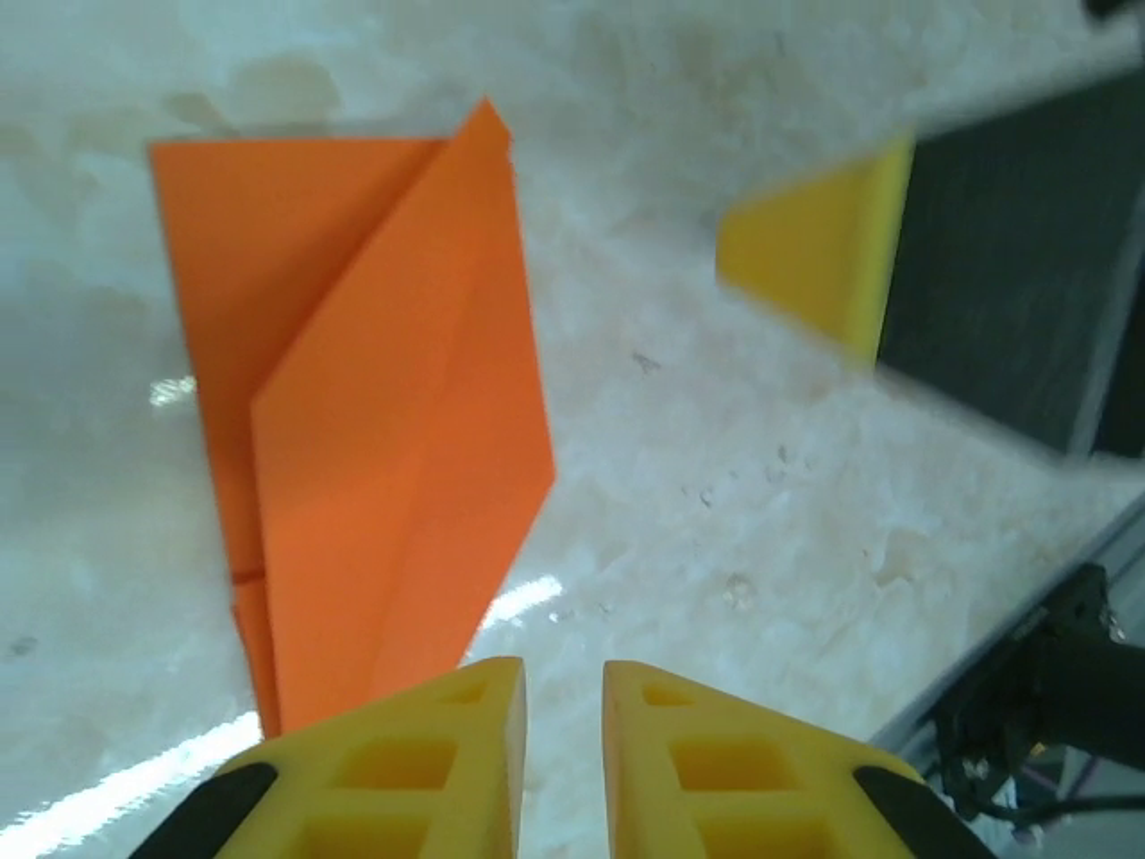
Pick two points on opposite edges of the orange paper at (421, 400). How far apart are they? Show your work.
Real span ~ 9.1 cm
Endpoints: (205, 440), (538, 379)
Apparent span = sqrt((538 - 205)**2 + (440 - 379)**2) = 339 px
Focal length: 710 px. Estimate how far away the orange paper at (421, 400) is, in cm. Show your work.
Distance = focal length * real span / apparent span = 710 * 9.1 / 339 = 19.1 cm
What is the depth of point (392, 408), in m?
0.19
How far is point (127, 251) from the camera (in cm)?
15.1
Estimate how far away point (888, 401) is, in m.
0.32
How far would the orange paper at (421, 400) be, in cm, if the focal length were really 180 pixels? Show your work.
Distance = focal length * real span / apparent span = 180 * 9.1 / 339 = 4.8 cm
